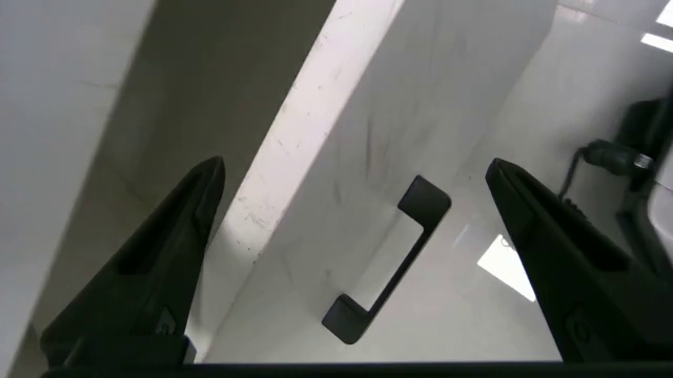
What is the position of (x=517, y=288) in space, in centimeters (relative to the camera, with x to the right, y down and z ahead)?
(28.5, 14.5, 53.7)

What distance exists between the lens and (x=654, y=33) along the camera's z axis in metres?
0.487

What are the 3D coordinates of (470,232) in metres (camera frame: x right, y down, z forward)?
(0.226, 0.062, 0.578)

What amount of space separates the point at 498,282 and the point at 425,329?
147 millimetres

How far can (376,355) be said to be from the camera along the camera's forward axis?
62.4cm

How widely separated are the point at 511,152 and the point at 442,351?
35.0cm

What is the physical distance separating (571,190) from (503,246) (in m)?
0.130

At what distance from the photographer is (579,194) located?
51.2 centimetres

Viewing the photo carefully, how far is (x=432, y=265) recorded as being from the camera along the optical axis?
0.600 meters

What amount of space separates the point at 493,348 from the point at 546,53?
0.479 m

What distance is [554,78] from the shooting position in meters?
0.535

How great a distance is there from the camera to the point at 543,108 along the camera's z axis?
1.773 feet

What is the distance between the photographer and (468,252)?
575mm

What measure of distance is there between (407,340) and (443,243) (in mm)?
183

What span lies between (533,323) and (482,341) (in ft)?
0.271

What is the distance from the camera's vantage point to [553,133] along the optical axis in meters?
0.533

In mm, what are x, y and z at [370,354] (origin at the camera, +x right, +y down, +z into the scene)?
(62, 291, 627)

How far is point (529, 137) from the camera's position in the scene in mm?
547
